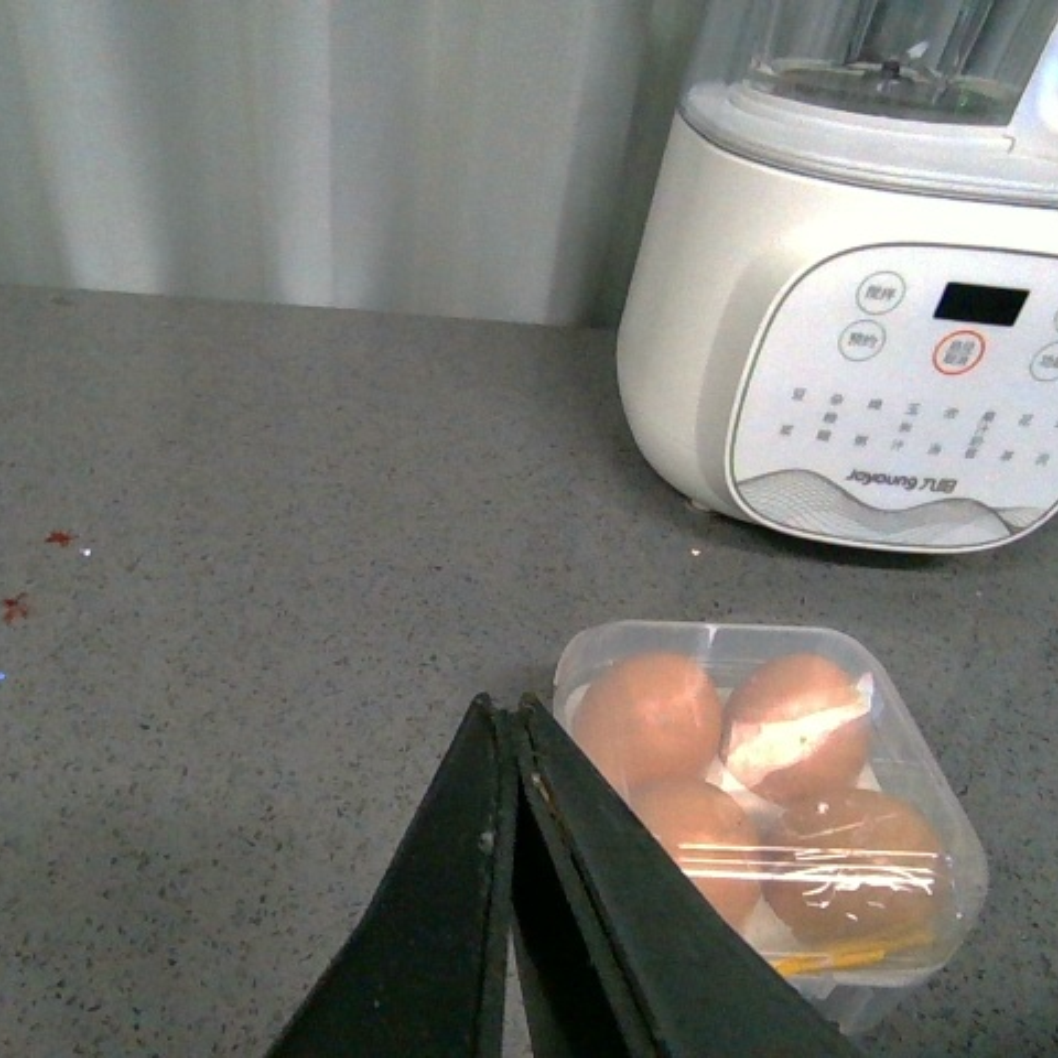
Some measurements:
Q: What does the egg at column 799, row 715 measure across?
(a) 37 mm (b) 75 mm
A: (a) 37 mm
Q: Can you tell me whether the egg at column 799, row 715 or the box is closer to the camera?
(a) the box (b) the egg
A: (a) the box
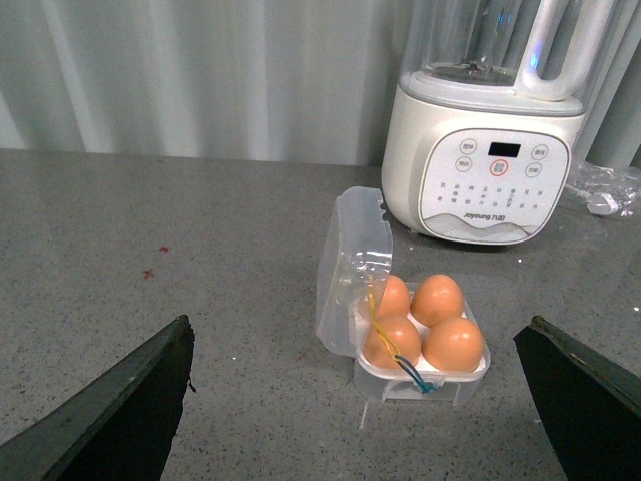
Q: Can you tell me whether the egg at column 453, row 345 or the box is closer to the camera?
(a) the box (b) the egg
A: (a) the box
